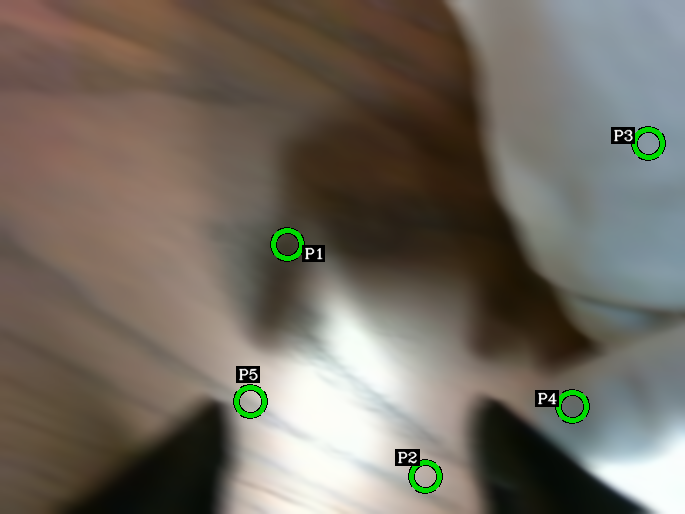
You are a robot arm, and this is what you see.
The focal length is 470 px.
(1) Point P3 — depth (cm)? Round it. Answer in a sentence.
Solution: The camera's distance to point P3 comes out to 9 cm.
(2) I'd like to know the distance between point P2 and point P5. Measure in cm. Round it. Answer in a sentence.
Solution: The vector from point P2 to point P5 has a length of 5 cm.
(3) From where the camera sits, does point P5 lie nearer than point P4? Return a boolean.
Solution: False
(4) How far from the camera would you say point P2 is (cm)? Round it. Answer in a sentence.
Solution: The distance between the lens and point P2 is 12 cm.
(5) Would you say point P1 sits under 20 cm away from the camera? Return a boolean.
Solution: True
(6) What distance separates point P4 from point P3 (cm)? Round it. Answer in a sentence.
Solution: The estimated distance from point P3 to point P4 is 5 cm.
